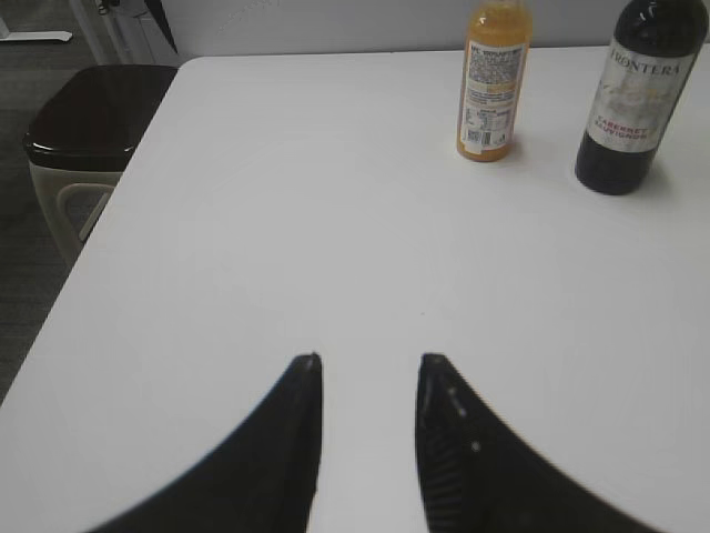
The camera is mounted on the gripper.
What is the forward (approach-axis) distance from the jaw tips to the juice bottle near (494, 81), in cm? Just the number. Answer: 32.3
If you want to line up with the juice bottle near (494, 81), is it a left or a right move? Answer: right
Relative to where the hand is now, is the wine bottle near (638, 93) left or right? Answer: right
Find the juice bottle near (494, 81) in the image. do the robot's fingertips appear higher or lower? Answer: lower
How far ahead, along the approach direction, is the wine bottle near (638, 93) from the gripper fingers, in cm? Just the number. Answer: 28.2
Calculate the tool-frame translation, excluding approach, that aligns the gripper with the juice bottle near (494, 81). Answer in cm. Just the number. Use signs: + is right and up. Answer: 9.7, 4.7
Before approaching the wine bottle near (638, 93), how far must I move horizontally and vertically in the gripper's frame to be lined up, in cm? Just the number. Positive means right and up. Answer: 18.4, 4.1
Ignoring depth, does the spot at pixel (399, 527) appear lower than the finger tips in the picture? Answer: yes
